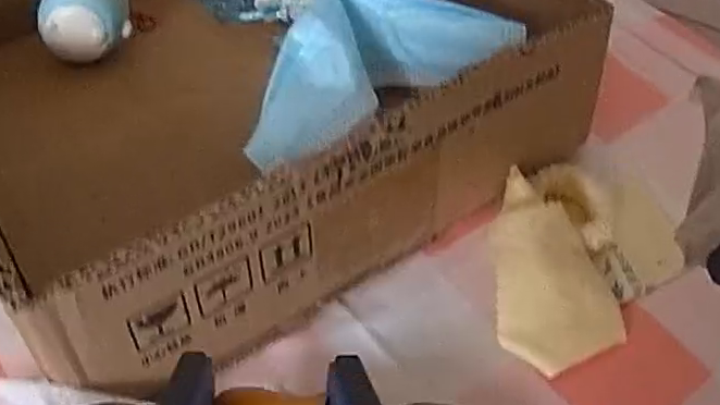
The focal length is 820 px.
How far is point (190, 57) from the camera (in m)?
0.403
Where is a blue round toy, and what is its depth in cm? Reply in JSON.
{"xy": [82, 16], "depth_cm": 37.8}
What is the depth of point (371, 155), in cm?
26.1
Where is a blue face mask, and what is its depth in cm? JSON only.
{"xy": [348, 60], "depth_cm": 31.9}
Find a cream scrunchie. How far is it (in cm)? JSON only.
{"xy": [594, 195], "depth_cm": 31.8}
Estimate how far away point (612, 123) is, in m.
0.365
